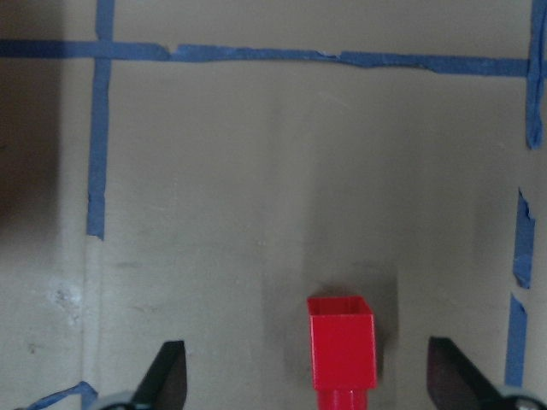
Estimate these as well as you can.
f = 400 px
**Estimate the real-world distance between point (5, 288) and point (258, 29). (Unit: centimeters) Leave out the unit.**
20.6

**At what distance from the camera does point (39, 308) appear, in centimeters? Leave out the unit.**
22.8

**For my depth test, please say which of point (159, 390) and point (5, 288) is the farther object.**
point (5, 288)

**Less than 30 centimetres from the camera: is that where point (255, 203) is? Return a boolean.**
True

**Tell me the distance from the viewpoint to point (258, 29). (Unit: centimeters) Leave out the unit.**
21.7

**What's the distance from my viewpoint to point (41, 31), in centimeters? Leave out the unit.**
22.0

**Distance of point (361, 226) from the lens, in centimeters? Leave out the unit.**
22.0

